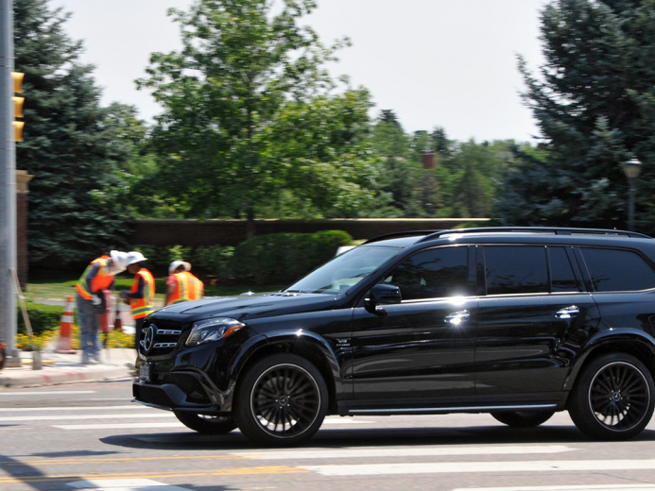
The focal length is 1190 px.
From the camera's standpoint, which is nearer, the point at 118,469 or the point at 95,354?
the point at 118,469

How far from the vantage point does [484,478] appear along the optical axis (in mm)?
8486

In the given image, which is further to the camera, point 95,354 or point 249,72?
point 249,72

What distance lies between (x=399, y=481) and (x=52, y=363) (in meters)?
11.1

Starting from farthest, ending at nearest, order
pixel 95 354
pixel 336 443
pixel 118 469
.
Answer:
pixel 95 354 > pixel 336 443 > pixel 118 469

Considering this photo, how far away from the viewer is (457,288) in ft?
34.1

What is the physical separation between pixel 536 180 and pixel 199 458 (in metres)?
34.1

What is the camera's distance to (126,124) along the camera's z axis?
4755 cm

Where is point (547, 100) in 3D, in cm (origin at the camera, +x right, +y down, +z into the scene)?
(799, -526, 4304)

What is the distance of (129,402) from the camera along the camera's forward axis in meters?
14.1

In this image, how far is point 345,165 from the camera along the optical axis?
1749 inches

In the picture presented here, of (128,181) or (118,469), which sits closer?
(118,469)

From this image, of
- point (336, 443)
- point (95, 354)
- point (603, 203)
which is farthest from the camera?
point (603, 203)

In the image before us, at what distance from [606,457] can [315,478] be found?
2704mm

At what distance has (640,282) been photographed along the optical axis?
1112 centimetres

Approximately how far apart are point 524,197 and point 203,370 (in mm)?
34037

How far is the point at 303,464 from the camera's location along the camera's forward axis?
896 centimetres

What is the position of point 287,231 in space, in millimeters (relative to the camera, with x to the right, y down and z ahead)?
(-1543, -532, 46637)

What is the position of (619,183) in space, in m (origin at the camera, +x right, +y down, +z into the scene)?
(10.11, -2.15, 40.93)

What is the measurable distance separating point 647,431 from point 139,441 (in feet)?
16.4

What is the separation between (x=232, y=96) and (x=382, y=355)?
33758mm

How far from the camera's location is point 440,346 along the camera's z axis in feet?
33.2

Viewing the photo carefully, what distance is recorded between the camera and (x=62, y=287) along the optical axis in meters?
41.7
